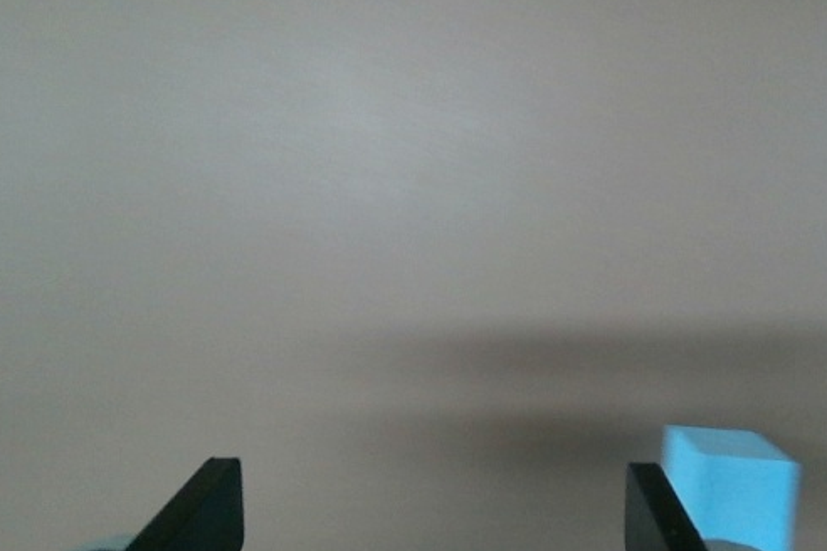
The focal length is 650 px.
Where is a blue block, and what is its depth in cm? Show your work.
Pixel: (735, 484)
Edges: (721, 540), (735, 430)
Span in the image = √((735 − 721)² + (540 − 430)²) = 111 px
Physical span ≈ 7.1 cm
Depth = focal length × physical span / span in the image = 650 × 7.1 / 111 = 41.6 cm
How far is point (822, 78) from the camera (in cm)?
42.8
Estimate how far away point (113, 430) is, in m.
0.445
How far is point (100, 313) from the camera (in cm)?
44.1
